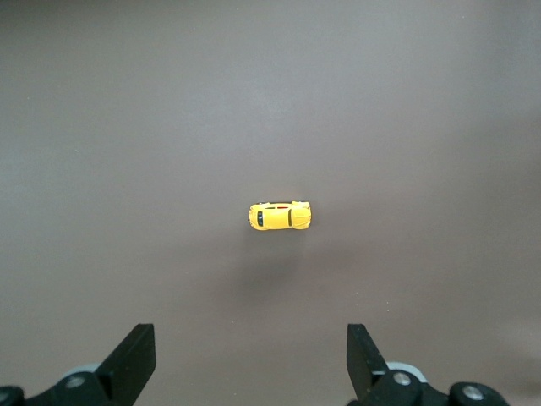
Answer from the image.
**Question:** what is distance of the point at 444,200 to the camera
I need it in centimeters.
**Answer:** Somewhere near 57.5 cm.

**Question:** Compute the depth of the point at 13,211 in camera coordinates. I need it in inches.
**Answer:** It's about 22.6 in away.

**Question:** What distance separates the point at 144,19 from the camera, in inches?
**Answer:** I'd estimate 20.6 in.

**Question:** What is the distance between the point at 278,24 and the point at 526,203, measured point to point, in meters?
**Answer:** Somewhere around 0.529 m.

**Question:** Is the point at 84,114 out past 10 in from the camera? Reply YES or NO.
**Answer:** YES.

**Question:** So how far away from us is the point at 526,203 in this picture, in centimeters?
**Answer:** The point at 526,203 sits about 57.6 cm away.

